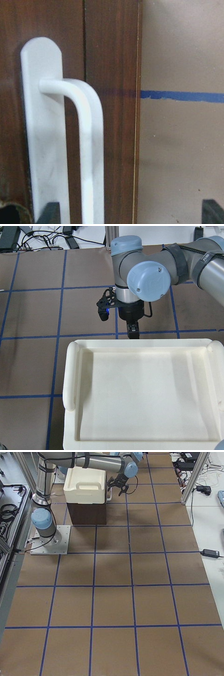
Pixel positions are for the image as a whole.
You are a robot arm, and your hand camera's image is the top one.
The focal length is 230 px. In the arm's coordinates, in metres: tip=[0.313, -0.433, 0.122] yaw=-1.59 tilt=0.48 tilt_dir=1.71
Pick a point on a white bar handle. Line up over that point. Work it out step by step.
White bar handle: pixel (85, 160)
Spot straight below the gripper: (129, 206)
Gap right in the picture ≈ -0.007 m
Gap up in the picture ≈ 0.045 m
Picture right, in the arm's axes = (cos(yaw), sin(yaw)) = (cos(-1.59), sin(-1.59)) = (-0.019, -1.000)
Picture up, in the arm's axes = (-sin(yaw), cos(yaw)) = (1.000, -0.019)
Move = gap right · picture right + gap up · picture up = -0.007 · (-0.019, -1.000) + 0.045 · (1.000, -0.019) = (0.045, 0.006) m
Goal = tip + move = (0.313, -0.433) + (0.045, 0.006) = (0.358, -0.427) m
Length of the move = √(0.045² + 0.006²) = 0.045 m
Lined up to begin with (within 0.02 m)? 0.045 ≥ 0.02, so no
